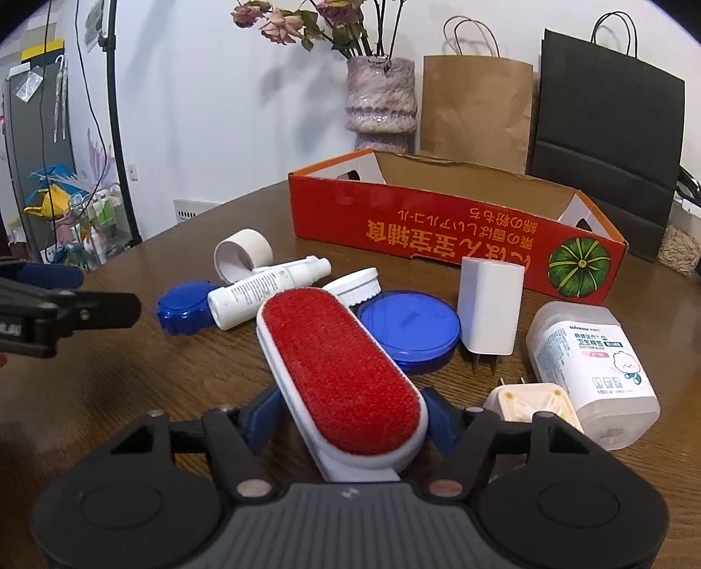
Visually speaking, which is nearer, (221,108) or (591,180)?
(591,180)

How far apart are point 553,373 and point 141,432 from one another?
180mm

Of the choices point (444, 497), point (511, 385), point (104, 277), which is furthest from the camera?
point (104, 277)

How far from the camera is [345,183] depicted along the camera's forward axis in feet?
0.925

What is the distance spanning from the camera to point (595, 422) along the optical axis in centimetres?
11.7

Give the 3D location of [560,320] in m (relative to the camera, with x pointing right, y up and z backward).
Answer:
(0.119, -0.002, -0.158)

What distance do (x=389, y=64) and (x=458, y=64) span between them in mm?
127

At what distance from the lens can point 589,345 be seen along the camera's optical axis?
14.0cm

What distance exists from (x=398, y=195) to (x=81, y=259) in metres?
1.763

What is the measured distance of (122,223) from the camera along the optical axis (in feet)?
4.620

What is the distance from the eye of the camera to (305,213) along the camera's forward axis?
1.056 feet

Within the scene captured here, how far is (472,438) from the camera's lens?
0.249 feet

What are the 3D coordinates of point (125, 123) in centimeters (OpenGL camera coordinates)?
(-105.5, 89.8, -104.0)

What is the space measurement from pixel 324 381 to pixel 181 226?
38.6cm

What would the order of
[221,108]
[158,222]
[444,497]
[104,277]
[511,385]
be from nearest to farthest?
[444,497] < [511,385] < [104,277] < [221,108] < [158,222]

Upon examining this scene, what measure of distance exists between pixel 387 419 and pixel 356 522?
70 millimetres

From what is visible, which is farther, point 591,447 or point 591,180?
point 591,180

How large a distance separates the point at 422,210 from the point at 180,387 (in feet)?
0.760

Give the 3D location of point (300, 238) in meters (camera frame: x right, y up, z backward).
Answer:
(-0.056, 0.085, -0.347)

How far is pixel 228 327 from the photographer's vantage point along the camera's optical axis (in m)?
0.212

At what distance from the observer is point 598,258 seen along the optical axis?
0.703 ft

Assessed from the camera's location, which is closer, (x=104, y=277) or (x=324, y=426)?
(x=324, y=426)

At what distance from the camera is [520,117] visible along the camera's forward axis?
0.410m
